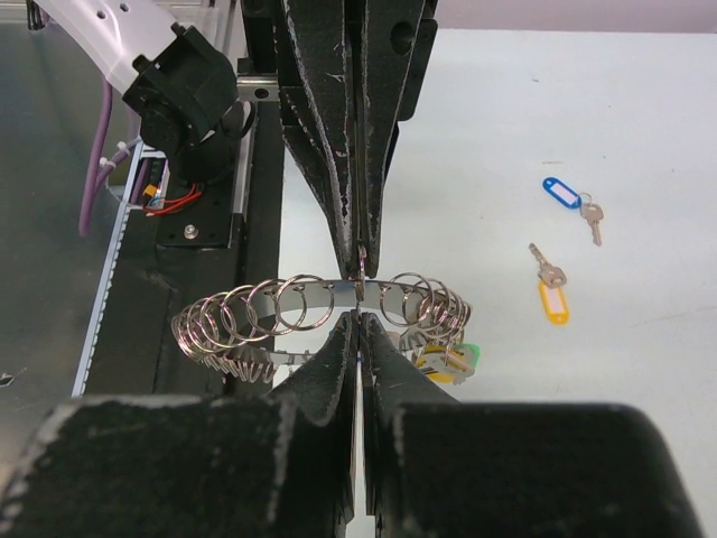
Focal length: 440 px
<question>Estimate the camera's range to the surface at (x=657, y=139).
[A] 242 millimeters [B] 530 millimeters</question>
<answer>B</answer>
<question>Give me the direct distance from the surface at (x=354, y=48) to the surface at (x=126, y=283).
[A] 757 millimeters [B] 369 millimeters</question>
<answer>B</answer>
<question>Which of the surface at (x=126, y=283) and the surface at (x=40, y=94) is the camera farther from?
[A] the surface at (x=126, y=283) [B] the surface at (x=40, y=94)</question>
<answer>B</answer>
